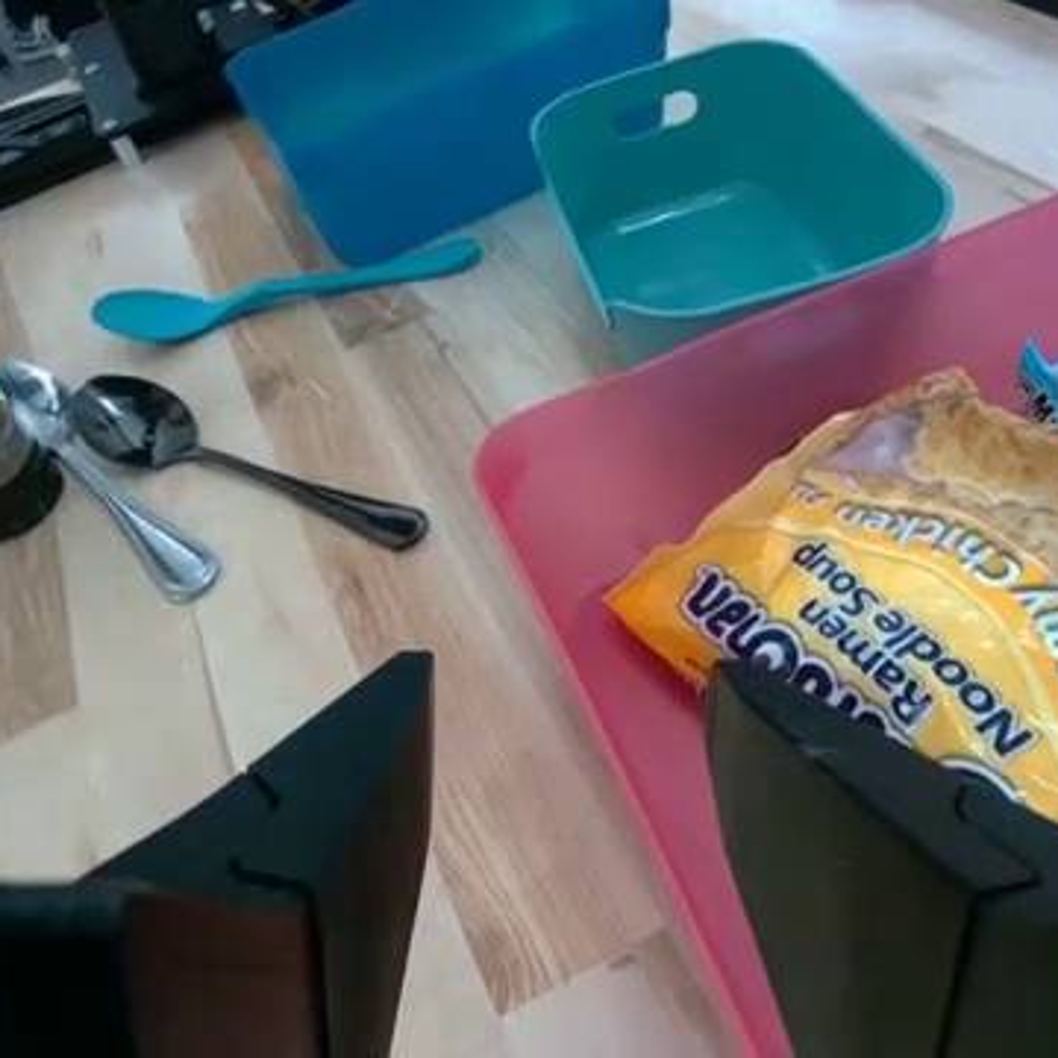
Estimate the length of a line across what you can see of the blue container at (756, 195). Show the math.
Actual span ≈ 12.5 cm
Edge pixels: (573, 240), (878, 116)
Apparent span = √((878 − 573)² + (240 − 116)²) = 329 px
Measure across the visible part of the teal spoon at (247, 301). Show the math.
Actual span ≈ 17.1 cm
Edge pixels: (99, 324), (471, 267)
Apparent span = √((471 − 99)² + (324 − 267)²) = 376 px
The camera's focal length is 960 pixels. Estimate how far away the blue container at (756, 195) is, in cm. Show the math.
Depth = focal length × actual span / apparent span = 960 × 12.5 / 329 = 36.5 cm
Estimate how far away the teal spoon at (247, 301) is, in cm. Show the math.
Depth = focal length × actual span / apparent span = 960 × 17.1 / 376 = 43.7 cm
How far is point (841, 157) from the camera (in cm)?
33.1
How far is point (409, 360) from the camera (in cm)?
38.5
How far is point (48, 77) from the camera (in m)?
0.669
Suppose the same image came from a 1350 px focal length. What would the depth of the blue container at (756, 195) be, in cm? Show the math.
Depth = focal length × actual span / apparent span = 1350 × 12.5 / 329 = 51.3 cm
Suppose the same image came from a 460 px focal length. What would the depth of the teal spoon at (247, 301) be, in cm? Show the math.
Depth = focal length × actual span / apparent span = 460 × 17.1 / 376 = 20.9 cm
